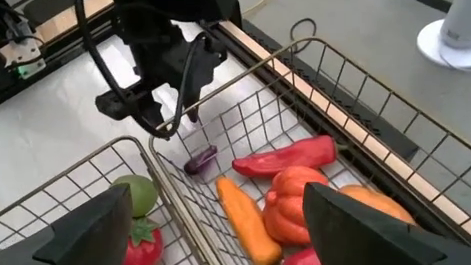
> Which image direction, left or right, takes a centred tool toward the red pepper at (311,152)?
right
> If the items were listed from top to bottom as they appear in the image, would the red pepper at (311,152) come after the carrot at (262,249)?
no
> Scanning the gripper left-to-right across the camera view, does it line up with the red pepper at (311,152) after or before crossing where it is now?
after
